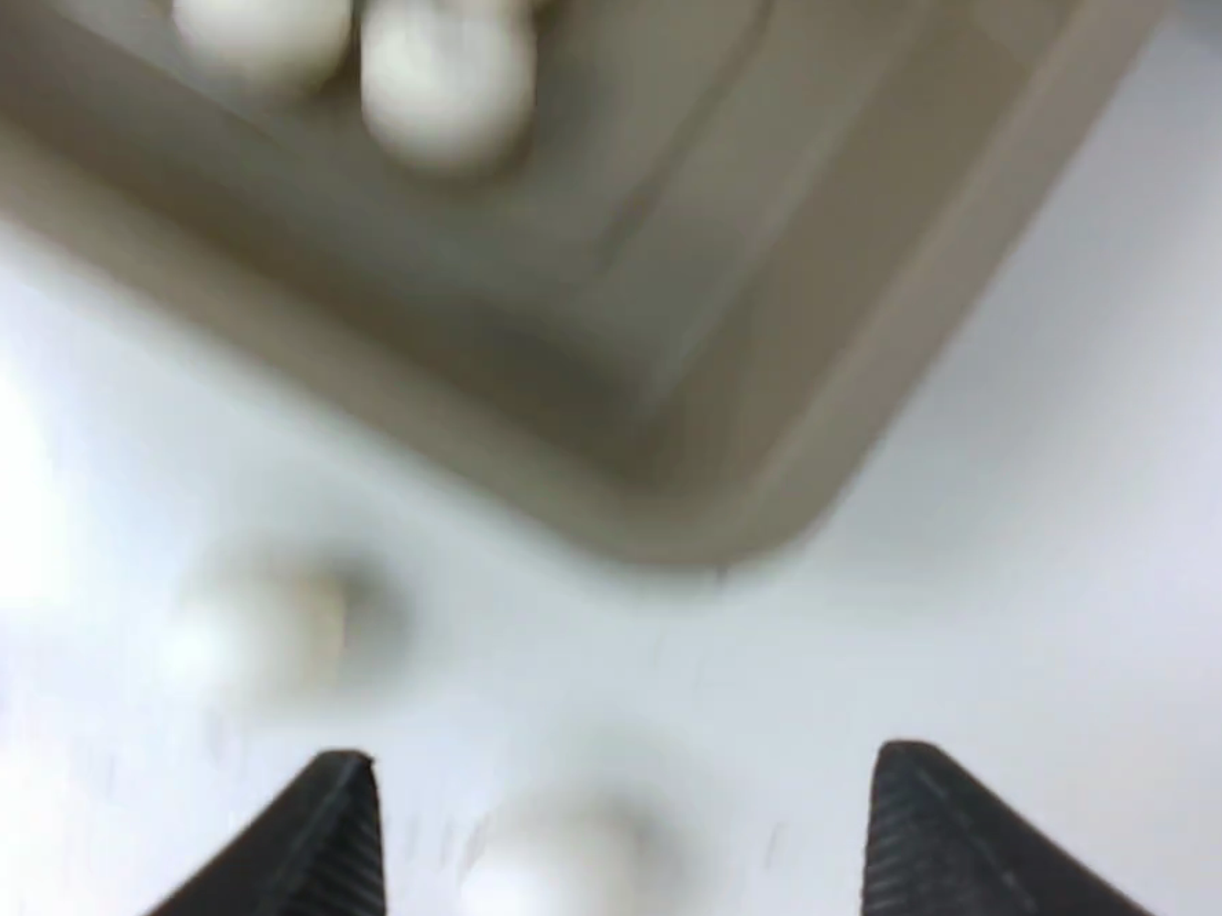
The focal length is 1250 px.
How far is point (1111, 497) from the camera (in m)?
0.312
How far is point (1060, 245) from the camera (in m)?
0.314
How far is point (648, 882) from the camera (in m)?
0.301
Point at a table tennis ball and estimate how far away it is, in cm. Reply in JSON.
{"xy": [445, 55], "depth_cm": 26.7}
